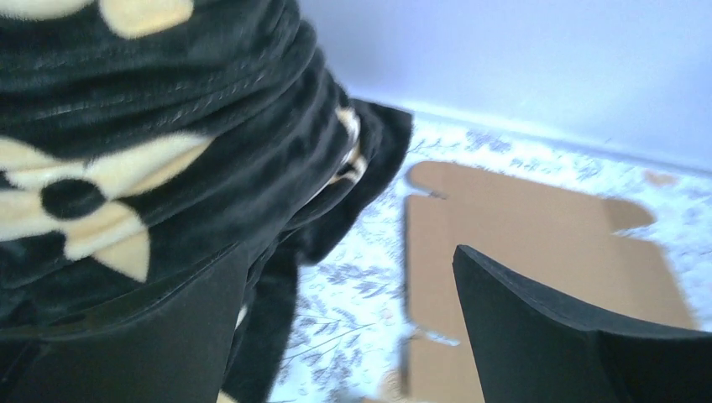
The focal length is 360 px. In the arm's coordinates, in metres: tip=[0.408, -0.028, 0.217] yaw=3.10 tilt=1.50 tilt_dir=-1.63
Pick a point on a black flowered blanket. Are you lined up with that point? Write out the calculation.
Black flowered blanket: pixel (191, 144)
Where the gripper would land if it went straight down: (299, 363)
Offset right in the image ≈ -0.091 m
Offset up in the image ≈ 0.086 m
Image right, in the arm's axes = (cos(yaw), sin(yaw)) = (cos(3.10), sin(3.10)) = (-0.999, 0.042)
Image up, in the arm's axes = (-sin(yaw), cos(yaw)) = (-0.042, -0.999)
Move = offset right × image right + offset up × image up = -0.091 × (-0.999, 0.042) + 0.086 × (-0.042, -0.999) = (0.087, -0.090) m
Goal = tip + move = (0.408, -0.028) + (0.087, -0.090) = (0.495, -0.118) m
Length of the move = √(0.087² + (-0.090)²) = 0.125 m
Lined up (within 0.02 m)? 0.125 ≥ 0.02, so no
